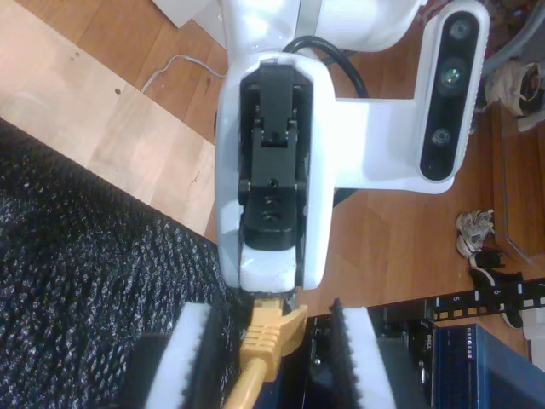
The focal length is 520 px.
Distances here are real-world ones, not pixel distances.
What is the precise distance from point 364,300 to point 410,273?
1.453 ft

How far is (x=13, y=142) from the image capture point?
1.498 feet

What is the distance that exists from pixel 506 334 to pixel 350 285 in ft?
4.965

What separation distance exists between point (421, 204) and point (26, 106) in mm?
2517

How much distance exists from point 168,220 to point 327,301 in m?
1.627

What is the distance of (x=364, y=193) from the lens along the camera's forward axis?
2.498 m

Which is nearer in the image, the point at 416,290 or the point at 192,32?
the point at 192,32

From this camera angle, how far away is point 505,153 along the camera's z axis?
354.0cm

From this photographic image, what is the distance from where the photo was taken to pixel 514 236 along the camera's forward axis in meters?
3.300

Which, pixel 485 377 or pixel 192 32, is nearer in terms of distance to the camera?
pixel 485 377

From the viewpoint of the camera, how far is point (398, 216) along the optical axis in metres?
2.660

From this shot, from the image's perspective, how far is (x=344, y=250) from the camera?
7.435ft

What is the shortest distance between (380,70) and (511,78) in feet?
5.870

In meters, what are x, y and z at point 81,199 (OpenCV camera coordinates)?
(-0.185, -0.003, 0.489)

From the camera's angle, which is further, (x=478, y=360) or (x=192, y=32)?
(x=192, y=32)

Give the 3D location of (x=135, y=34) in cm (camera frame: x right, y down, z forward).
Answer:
(-50.1, -59.0, 183.2)

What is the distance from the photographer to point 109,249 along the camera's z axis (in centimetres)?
49.6

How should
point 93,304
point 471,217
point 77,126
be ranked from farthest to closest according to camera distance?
point 471,217 > point 77,126 > point 93,304

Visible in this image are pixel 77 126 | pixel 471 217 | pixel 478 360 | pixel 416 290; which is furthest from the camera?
pixel 471 217

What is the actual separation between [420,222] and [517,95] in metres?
1.908

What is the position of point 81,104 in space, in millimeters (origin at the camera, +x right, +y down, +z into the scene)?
(-241, -120, 637)

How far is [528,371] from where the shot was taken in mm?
598

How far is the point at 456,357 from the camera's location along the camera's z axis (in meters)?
0.538
